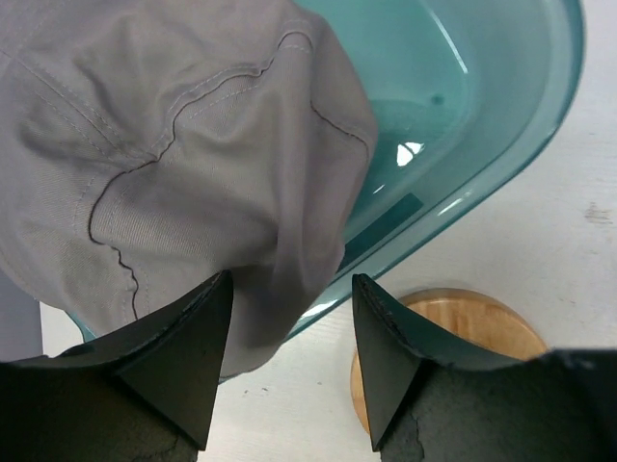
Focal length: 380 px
Q1. If the wooden stand at (474,317) were pushed directly toward the centre of the photo, which way would it move in the image, right or left?
A1. Left

Q2. Within the frame, could more equal-width items be lined up side by side to the left of the grey cap at (187,140) than to its right?
A2. No

